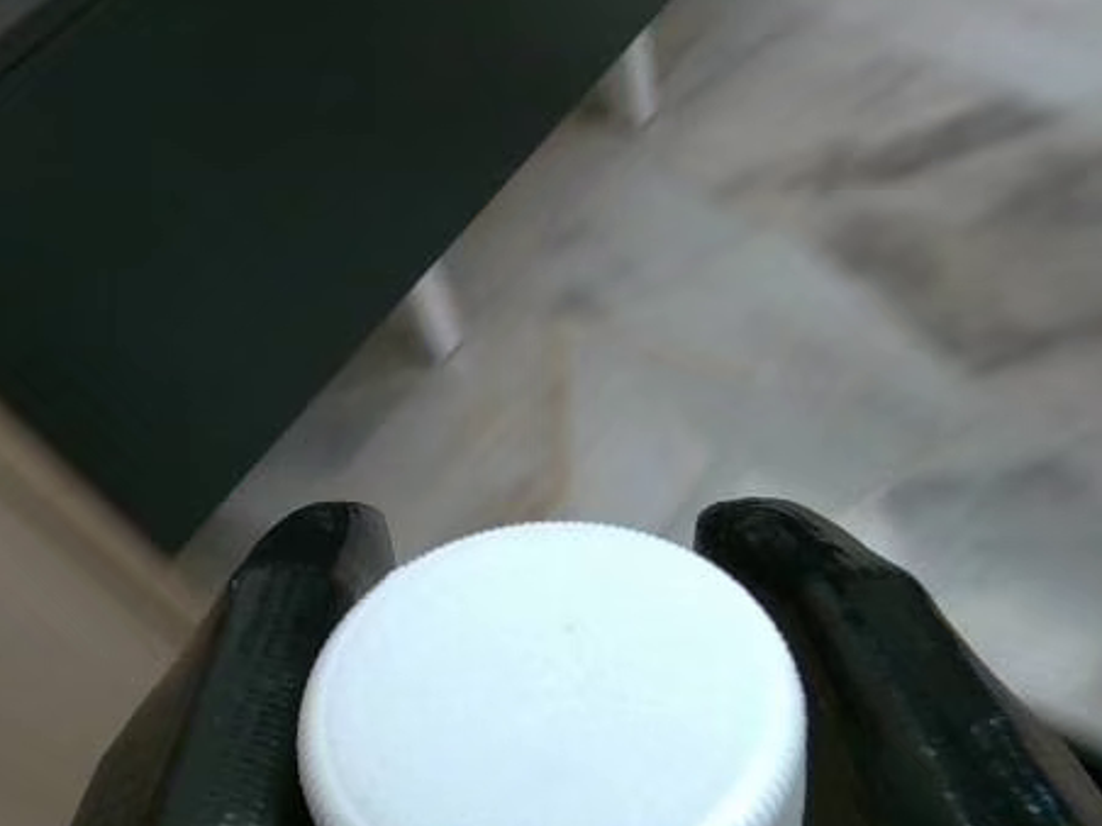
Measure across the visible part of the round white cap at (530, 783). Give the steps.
Real size ≈ 2.9 cm
Edge pixels: (316, 819), (804, 738)
Apparent size = √((804 - 316)² + (819 - 738)²) = 495 px
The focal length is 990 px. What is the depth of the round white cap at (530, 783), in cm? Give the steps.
Depth = focal length × real size / apparent size = 990 × 2.9 / 495 = 5.8 cm
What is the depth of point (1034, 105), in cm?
100.5
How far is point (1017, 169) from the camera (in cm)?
96.7
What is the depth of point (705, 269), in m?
0.99
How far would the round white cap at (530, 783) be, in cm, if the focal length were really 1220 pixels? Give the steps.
Depth = focal length × real size / apparent size = 1220 × 2.9 / 495 = 7.1 cm
